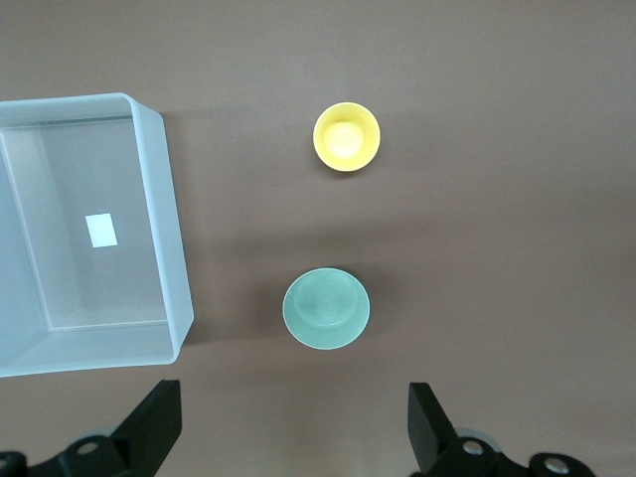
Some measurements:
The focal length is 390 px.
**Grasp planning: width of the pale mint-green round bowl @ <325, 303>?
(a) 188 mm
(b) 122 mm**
(b) 122 mm

